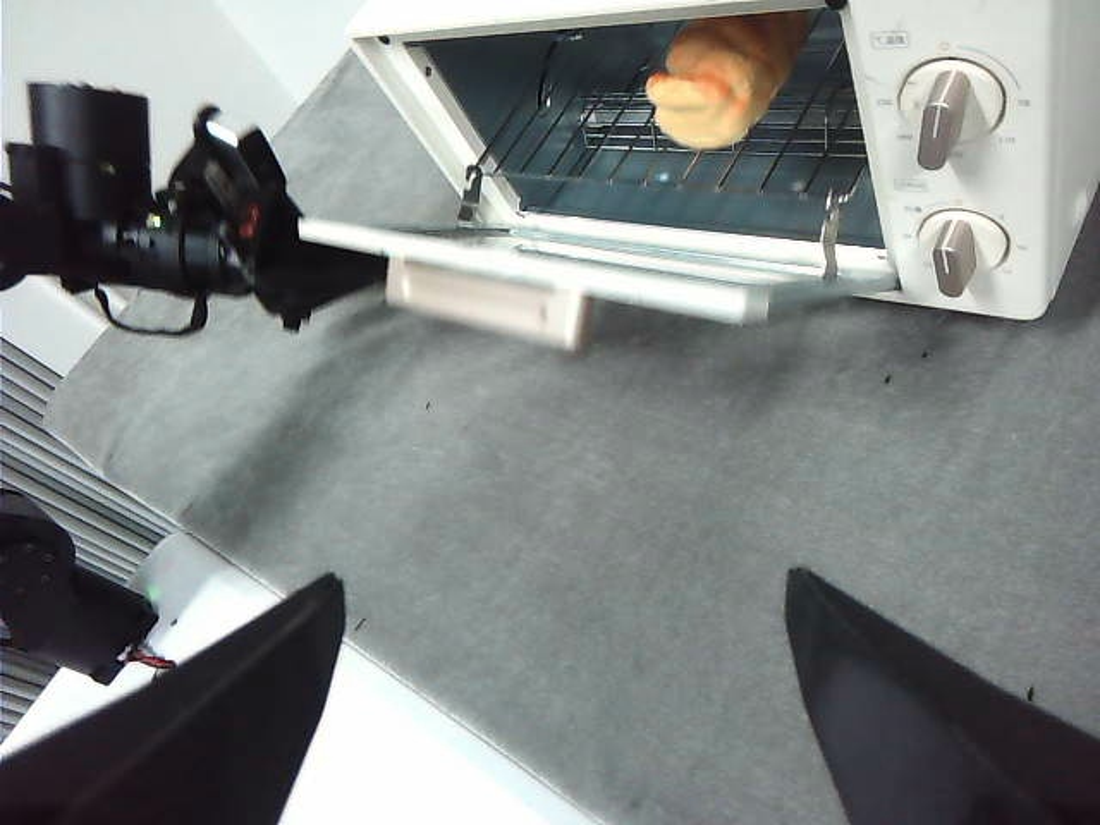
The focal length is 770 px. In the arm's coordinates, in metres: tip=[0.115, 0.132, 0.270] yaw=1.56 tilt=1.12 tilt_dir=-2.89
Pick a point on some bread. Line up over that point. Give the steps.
Bread: at (727, 64)
Where the gripper would land: below the image
Gap right in the image ≈ 0.034 m
Gap up in the image ≈ 0.301 m
Image right, in the arm's axes = (cos(yaw), sin(yaw)) = (cos(1.56), sin(1.56)) = (0.011, 1.000)
Image up, in the arm's axes = (-sin(yaw), cos(yaw)) = (-1.000, 0.011)
Move = gap right × image right + gap up × image up = 0.034 × (0.011, 1.000) + 0.301 × (-1.000, 0.011) = (-0.301, 0.037) m
Target = tip + move = (0.115, 0.132) + (-0.301, 0.037) = (-0.186, 0.169) m
Distance to move = √((-0.301)² + 0.037²) = 0.303 m
Lined up before moving (within 0.02 m)? 0.303 ≥ 0.02, so no
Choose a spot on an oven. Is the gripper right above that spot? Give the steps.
Oven: at (918, 167)
Where the gripper would land: below the image
Gap right in the image ≈ 0.094 m
Gap up in the image ≈ 0.226 m
Image right, in the arm's axes = (cos(yaw), sin(yaw)) = (cos(1.56), sin(1.56)) = (0.011, 1.000)
Image up, in the arm's axes = (-sin(yaw), cos(yaw)) = (-1.000, 0.011)
Move = gap right × image right + gap up × image up = 0.094 × (0.011, 1.000) + 0.226 × (-1.000, 0.011) = (-0.225, 0.096) m
Target = tip + move = (0.115, 0.132) + (-0.225, 0.096) = (-0.110, 0.228) m
Distance to move = √((-0.225)² + 0.096²) = 0.245 m
Lined up (within 0.02 m)? 0.245 ≥ 0.02, so no
